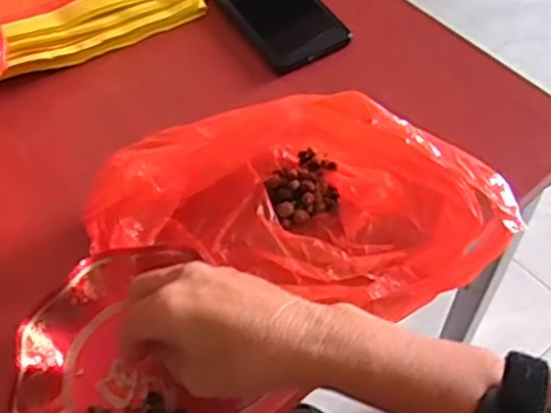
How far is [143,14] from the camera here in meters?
0.56

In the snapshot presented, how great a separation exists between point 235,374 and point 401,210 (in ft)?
0.61

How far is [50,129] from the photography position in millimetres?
518

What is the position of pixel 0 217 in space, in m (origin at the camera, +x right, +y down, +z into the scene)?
(-0.193, 0.008, 0.475)

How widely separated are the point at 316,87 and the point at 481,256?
0.20 m

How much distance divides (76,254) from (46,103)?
0.468 feet

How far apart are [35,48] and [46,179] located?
0.12 meters

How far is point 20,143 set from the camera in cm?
51.0

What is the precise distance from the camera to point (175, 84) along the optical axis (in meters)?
0.54

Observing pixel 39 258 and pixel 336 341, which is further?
pixel 39 258

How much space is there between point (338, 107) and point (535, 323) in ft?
2.25

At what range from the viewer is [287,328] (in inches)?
12.55

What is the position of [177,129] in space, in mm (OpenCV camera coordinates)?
(-66, -52, 449)

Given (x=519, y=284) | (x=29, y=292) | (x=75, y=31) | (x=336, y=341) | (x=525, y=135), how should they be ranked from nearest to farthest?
(x=336, y=341), (x=29, y=292), (x=525, y=135), (x=75, y=31), (x=519, y=284)

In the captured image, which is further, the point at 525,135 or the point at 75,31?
the point at 75,31

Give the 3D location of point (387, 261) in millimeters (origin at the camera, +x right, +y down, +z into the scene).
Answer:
(73, 35, 424)

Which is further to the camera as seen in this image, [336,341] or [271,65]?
[271,65]

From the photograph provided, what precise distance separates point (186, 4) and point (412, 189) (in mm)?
268

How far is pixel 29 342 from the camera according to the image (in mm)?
398

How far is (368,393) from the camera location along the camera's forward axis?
1.012 feet

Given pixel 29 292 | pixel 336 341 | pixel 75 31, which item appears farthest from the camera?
pixel 75 31

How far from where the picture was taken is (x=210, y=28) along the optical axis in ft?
1.90

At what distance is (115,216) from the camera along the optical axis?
43.0 centimetres
